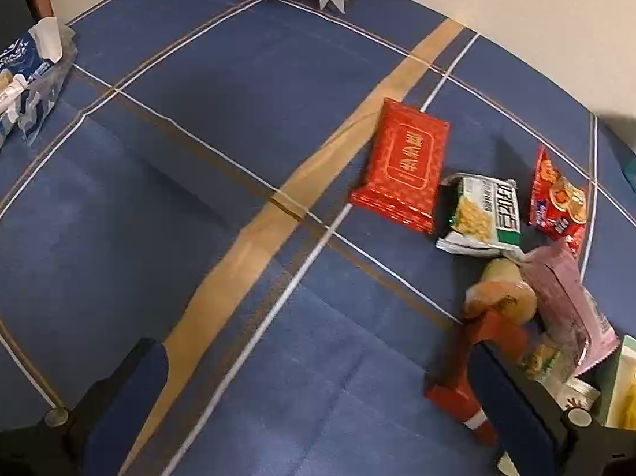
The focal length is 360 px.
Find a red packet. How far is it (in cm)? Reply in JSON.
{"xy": [404, 165], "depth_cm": 25.1}
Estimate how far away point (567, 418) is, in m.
0.061
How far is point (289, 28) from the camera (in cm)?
32.6
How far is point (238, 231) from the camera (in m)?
0.224
